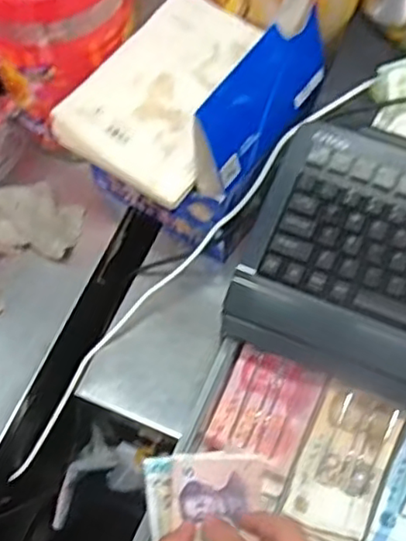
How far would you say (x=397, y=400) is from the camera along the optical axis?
0.495 meters

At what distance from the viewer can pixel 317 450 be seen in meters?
0.505

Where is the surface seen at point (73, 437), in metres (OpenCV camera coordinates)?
(-0.163, 0.213, 0.755)

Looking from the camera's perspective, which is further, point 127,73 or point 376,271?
point 127,73

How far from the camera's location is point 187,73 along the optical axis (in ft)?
2.002

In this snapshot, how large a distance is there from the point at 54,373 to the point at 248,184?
262 mm

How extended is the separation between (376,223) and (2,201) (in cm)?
36.7

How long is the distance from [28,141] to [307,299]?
413 mm

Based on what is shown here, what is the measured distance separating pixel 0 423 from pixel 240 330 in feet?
0.814

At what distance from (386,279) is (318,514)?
0.197 metres

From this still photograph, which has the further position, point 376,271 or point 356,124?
point 356,124

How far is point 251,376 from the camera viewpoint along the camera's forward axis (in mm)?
533

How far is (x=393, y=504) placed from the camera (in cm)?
49.0

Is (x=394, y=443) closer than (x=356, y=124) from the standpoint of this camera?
Yes

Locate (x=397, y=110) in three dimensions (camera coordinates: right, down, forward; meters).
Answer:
(0.167, -0.132, 0.565)

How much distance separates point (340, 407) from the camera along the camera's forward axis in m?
0.505

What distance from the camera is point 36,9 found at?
1.929ft

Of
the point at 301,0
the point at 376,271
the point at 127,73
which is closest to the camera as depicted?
the point at 376,271

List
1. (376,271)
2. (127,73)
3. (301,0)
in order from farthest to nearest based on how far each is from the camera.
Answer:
(127,73) > (301,0) > (376,271)

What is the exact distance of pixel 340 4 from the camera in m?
0.618

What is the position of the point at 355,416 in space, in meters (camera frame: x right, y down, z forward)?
(0.127, 0.123, 0.504)

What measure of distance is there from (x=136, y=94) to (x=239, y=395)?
288mm

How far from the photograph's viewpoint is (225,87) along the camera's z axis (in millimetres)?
515
